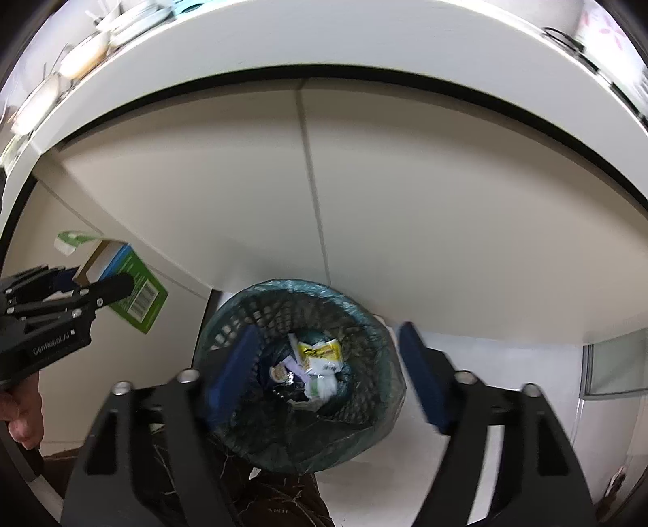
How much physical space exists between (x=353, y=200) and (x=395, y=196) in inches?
1.45

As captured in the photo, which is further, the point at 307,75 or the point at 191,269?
the point at 191,269

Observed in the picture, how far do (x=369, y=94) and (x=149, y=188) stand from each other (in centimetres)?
28.0

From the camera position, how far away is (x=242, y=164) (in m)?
0.187

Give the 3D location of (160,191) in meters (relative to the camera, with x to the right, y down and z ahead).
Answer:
(-0.209, -0.089, 0.248)

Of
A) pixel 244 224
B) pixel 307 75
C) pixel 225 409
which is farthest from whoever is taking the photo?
pixel 244 224

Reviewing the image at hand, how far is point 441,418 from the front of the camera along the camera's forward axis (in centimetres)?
6.0

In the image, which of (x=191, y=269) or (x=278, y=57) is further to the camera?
(x=191, y=269)

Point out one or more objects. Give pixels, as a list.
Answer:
- mesh trash basket (376, 324)

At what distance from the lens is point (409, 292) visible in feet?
1.272

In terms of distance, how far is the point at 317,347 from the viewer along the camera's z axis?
49.1cm

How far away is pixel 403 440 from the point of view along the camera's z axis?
0.665 meters

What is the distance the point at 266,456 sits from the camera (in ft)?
0.844

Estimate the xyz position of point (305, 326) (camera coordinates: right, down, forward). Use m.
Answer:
(-0.048, 0.124, 0.488)

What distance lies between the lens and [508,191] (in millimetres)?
142

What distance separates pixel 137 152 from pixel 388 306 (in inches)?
19.22

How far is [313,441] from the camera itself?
280mm

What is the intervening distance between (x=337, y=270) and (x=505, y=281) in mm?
240
